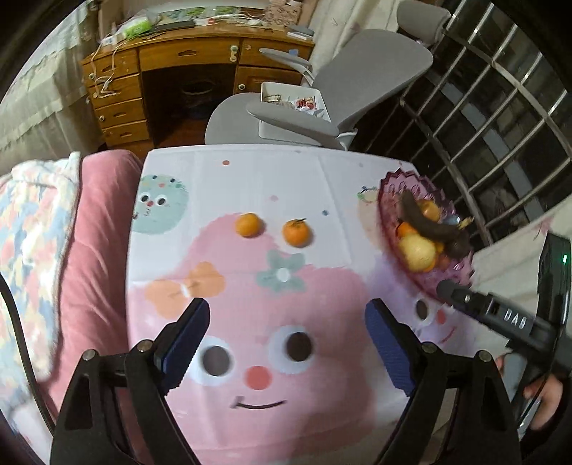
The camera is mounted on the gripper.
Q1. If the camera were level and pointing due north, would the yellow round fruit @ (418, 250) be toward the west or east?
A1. east

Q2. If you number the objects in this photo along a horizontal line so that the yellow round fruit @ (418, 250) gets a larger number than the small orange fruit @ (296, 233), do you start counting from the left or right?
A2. left

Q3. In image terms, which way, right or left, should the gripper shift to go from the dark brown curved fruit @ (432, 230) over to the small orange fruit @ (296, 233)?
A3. left

